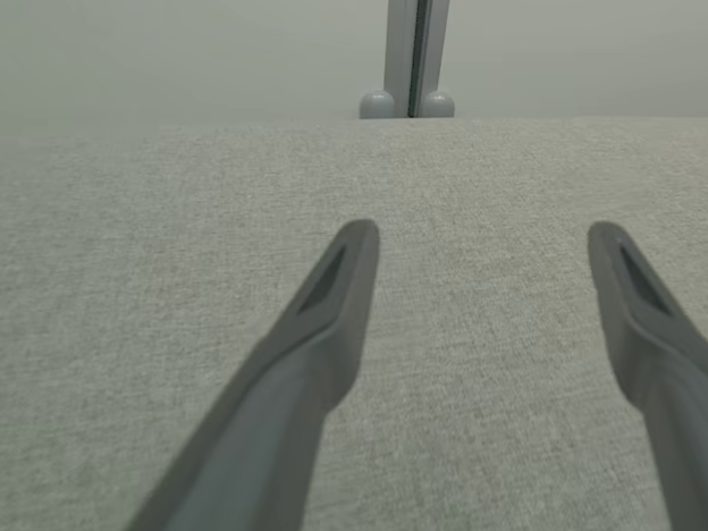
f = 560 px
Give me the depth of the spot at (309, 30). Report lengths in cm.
57.6 cm
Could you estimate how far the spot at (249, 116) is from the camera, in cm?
63.9 cm
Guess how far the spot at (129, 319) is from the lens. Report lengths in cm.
20.3 cm
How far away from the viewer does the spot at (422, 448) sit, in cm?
16.2 cm
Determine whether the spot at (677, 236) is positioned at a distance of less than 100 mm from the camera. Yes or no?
No
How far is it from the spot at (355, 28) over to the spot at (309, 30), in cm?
4.7 cm
